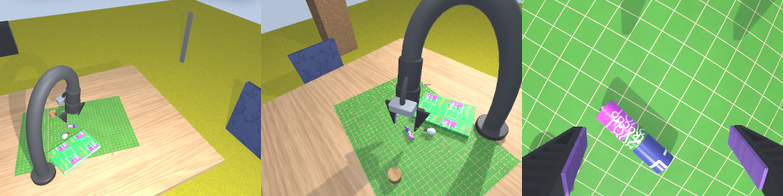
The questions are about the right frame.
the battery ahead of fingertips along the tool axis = 2.9 cm
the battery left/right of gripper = left
